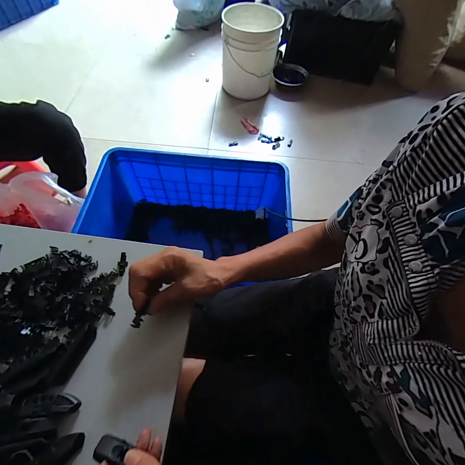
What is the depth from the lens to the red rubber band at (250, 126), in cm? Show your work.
Opposite edges: (241, 119), (257, 134)
Physical span across the view ≈ 11.7 cm
Span in the image = sqrt((257 - 241)^2 + (134 - 119)^2) = 22 px
Focal length ≈ 250 px
Depth = focal length * physical span / span in the image = 250 * 11.7 / 22 = 133.0 cm
